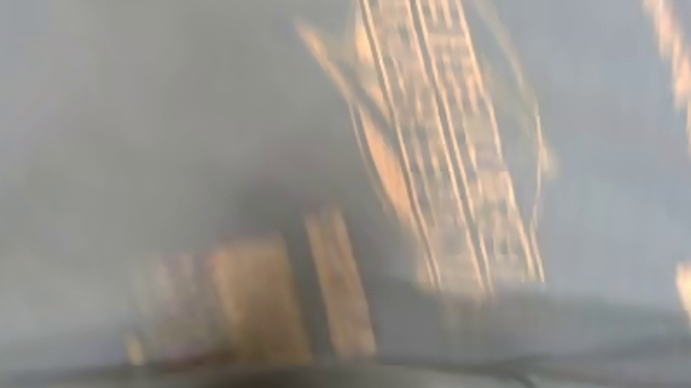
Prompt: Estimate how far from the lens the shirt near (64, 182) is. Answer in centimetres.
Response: 18.2

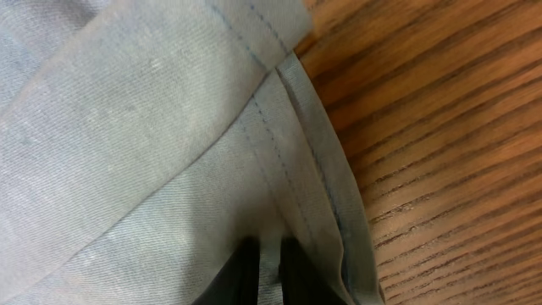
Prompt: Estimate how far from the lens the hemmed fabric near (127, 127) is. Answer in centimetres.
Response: 8.1

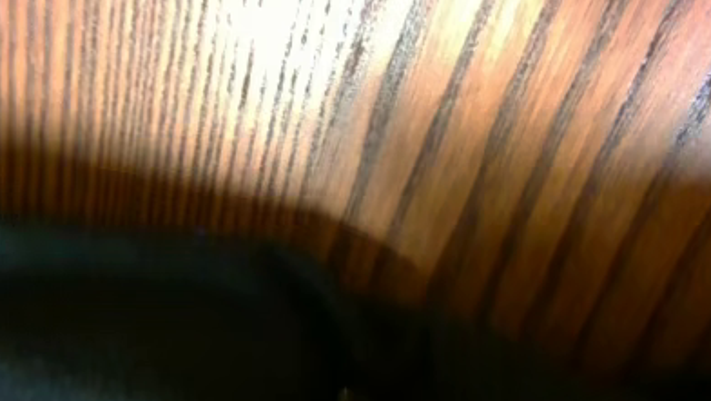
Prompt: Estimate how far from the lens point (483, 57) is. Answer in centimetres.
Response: 10.4

